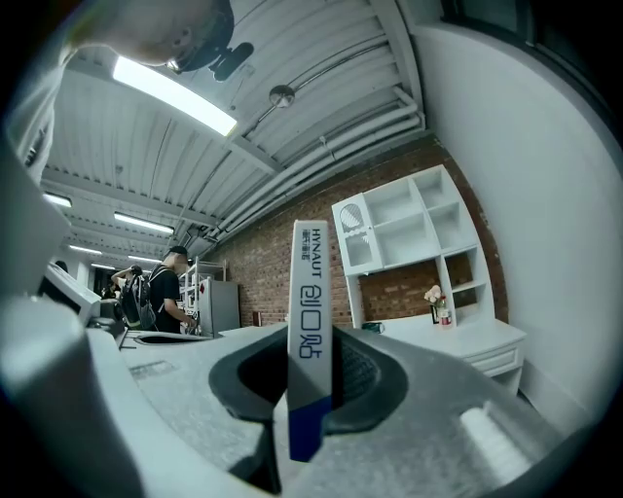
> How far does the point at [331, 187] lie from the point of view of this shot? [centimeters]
178.3 cm, roughly.
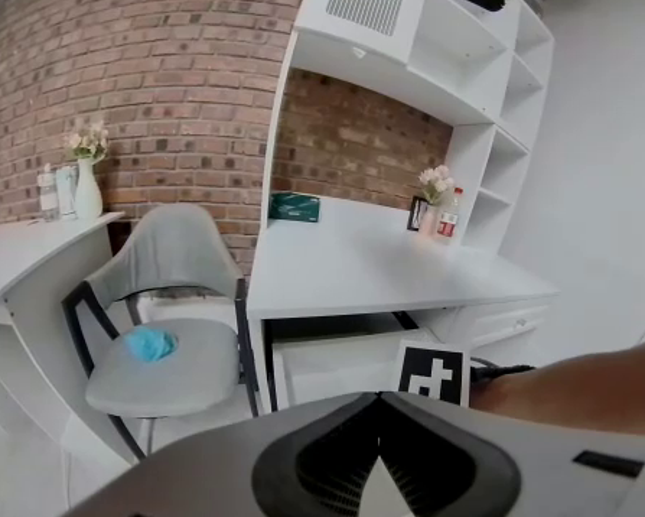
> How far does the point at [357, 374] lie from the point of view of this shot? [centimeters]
40.8 cm, roughly.
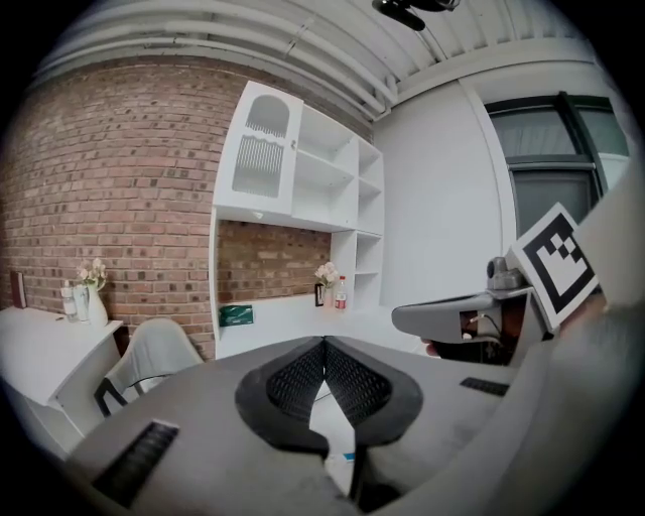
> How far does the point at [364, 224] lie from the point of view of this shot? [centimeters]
115.0 cm, roughly.
